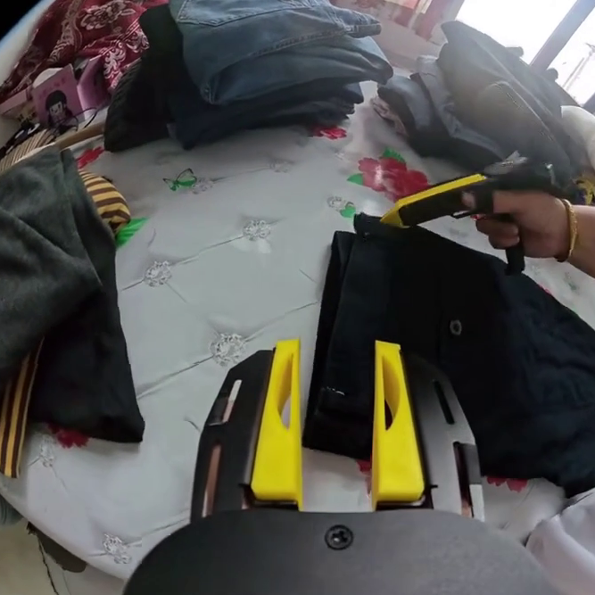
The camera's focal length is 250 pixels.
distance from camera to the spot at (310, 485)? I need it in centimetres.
16.9 centimetres.
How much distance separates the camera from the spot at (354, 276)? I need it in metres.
0.236 metres.
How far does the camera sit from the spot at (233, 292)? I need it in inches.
9.9 inches.
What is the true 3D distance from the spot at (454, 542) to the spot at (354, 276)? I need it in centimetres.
22.1 centimetres.
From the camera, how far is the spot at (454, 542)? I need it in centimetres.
2.9 centimetres.
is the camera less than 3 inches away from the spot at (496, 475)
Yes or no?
No.
